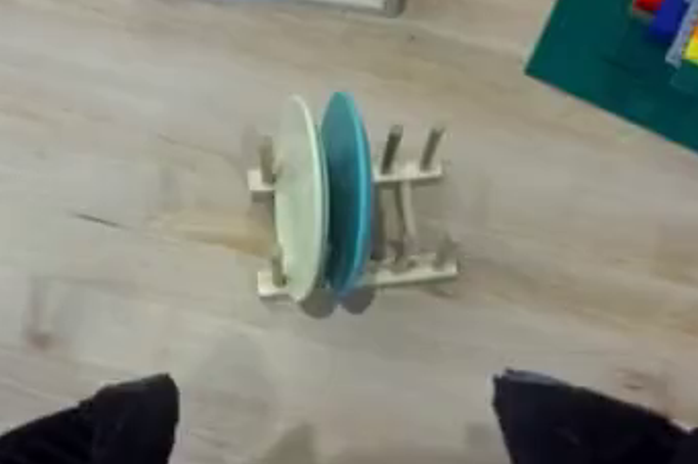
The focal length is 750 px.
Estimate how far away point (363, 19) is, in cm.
52.0
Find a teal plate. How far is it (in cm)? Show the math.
Pixel: (346, 144)
Opposite edges: (345, 92), (351, 290)
Apparent span = √((351 - 345)² + (290 - 92)²) = 198 px
True span ≈ 10.6 cm
Distance from the camera = focal length · true span / apparent span = 750 · 10.6 / 198 = 40.2 cm
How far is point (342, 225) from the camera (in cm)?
40.0
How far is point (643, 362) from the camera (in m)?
0.484
